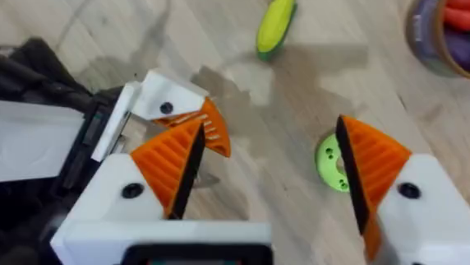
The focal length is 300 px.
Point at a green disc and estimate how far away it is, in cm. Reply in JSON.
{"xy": [328, 156], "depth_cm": 42.6}
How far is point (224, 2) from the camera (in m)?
0.407
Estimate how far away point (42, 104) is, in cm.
24.6
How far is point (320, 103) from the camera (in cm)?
43.2
